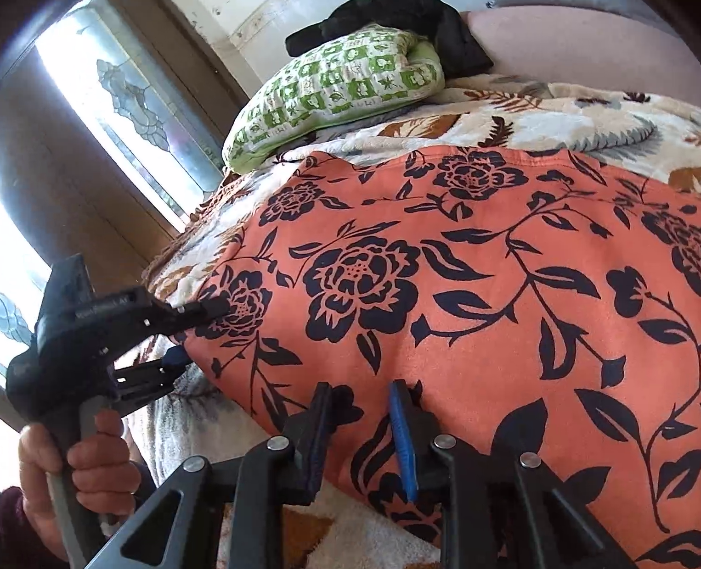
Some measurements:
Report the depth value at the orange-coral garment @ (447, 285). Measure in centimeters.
About 13.0 centimeters from the camera.

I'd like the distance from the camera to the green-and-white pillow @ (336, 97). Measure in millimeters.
Looks like 420 millimeters.

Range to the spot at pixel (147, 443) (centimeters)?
It's about 19.4 centimeters away.

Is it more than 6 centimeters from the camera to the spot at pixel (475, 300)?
Yes

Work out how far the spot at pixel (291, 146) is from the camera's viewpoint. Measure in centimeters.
I'd say 55.2 centimeters.

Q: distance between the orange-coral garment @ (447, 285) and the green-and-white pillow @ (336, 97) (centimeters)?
Around 44.9 centimeters.

